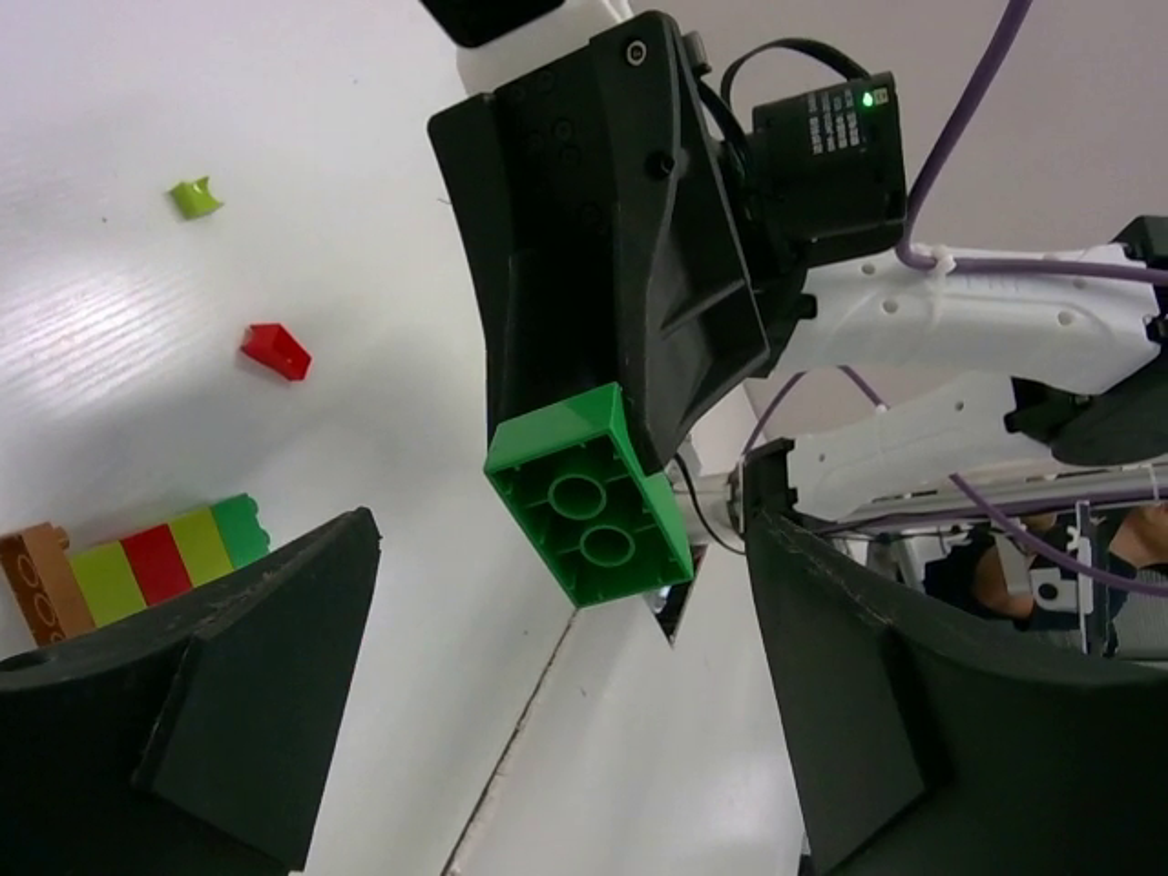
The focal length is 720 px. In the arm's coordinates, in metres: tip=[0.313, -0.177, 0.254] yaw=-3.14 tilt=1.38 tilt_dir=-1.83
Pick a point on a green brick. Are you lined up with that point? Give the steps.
Green brick: at (103, 573)
Where the gripper would land if lowered straight down: (82, 624)
Gap right in the picture ≈ -0.008 m, ignoring height (the point only appears right of the landing spot because of the viewpoint)
Gap up in the picture ≈ 0.016 m
Picture right, in the arm's axes = (cos(yaw), sin(yaw)) = (cos(-3.14), sin(-3.14)) = (-1.000, -0.002)
Picture up, in the arm's axes = (-sin(yaw), cos(yaw)) = (0.002, -1.000)
Move = gap right · picture right + gap up · picture up = -0.008 · (-1.000, -0.002) + 0.016 · (0.002, -1.000) = (0.008, -0.016) m
New position = tip + move = (0.313, -0.177) + (0.008, -0.016) = (0.321, -0.193) m
Distance to move = √(0.008² + (-0.016)²) = 0.018 m
Lined up (within 0.02 m)? 0.018 < 0.02, so yes
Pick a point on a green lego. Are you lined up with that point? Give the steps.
Green lego: at (603, 521)
Where the gripper would land if lowered straight down: (82, 624)
Gap right in the picture ≈ 0.018 m
Gap up in the picture ≈ 0.006 m
Picture right, in the arm's axes = (cos(yaw), sin(yaw)) = (cos(-3.14), sin(-3.14)) = (-1.000, -0.002)
Picture up, in the arm's axes = (-sin(yaw), cos(yaw)) = (0.002, -1.000)
Move = gap right · picture right + gap up · picture up = 0.018 · (-1.000, -0.002) + 0.006 · (0.002, -1.000) = (-0.018, -0.006) m
New position = tip + move = (0.313, -0.177) + (-0.018, -0.006) = (0.295, -0.183) m
Distance to move = √((-0.018)² + (-0.006)²) = 0.019 m
Lined up (within 0.02 m)? 0.019 < 0.02, so yes
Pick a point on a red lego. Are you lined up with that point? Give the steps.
Red lego: at (269, 342)
Where the gripper would land if lowered straight down: (82, 624)
Gap right in the picture ≈ 0.046 m
Gap up in the picture ≈ 0.145 m
Picture right, in the arm's axes = (cos(yaw), sin(yaw)) = (cos(-3.14), sin(-3.14)) = (-1.000, -0.002)
Picture up, in the arm's axes = (-sin(yaw), cos(yaw)) = (0.002, -1.000)
Move = gap right · picture right + gap up · picture up = 0.046 · (-1.000, -0.002) + 0.145 · (0.002, -1.000) = (-0.046, -0.145) m
New position = tip + move = (0.313, -0.177) + (-0.046, -0.145) = (0.267, -0.322) m
Distance to move = √((-0.046)² + (-0.145)²) = 0.152 m
Lined up (within 0.02 m)? 0.152 ≥ 0.02, so no
